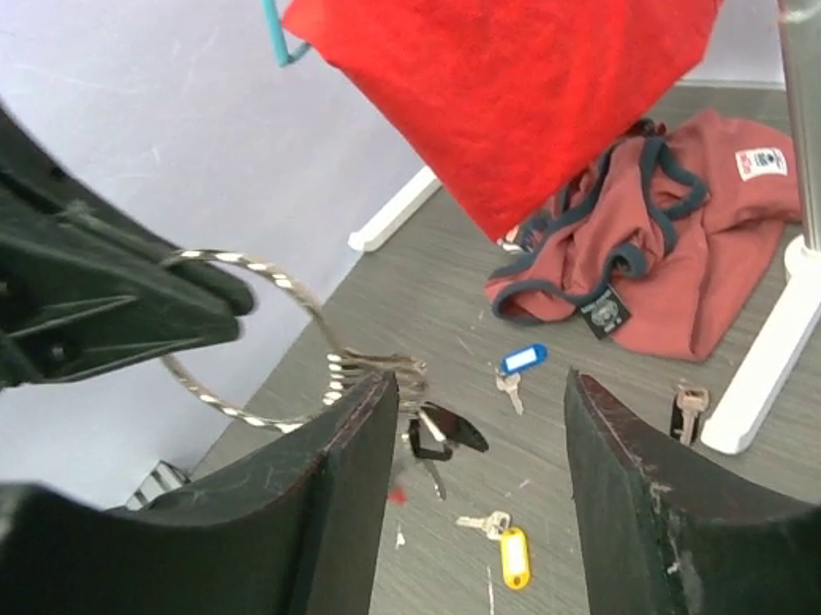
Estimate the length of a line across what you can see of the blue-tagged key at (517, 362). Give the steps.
Actual size ≈ 4.9 cm
Endpoints: (501, 369), (546, 350)
Apparent size = √((546 - 501)² + (369 - 350)²) = 49 px
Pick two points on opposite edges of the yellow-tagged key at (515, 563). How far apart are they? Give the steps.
Actual size ≈ 4.6 cm
Endpoints: (512, 528), (518, 588)
Apparent size = √((518 - 512)² + (588 - 528)²) = 60 px
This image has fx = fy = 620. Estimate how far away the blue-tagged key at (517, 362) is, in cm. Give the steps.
Depth = focal length · actual size / apparent size = 620 · 4.9 / 49 = 62.0 cm
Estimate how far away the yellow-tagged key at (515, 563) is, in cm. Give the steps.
Depth = focal length · actual size / apparent size = 620 · 4.6 / 60 = 47.5 cm
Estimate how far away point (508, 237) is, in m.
0.696
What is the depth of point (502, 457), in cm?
56.8
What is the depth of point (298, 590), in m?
0.073
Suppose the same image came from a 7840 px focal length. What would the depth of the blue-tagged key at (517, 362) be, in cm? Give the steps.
Depth = focal length · actual size / apparent size = 7840 · 4.9 / 49 = 784.0 cm
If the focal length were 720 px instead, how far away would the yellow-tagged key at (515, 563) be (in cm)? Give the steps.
Depth = focal length · actual size / apparent size = 720 · 4.6 / 60 = 55.2 cm
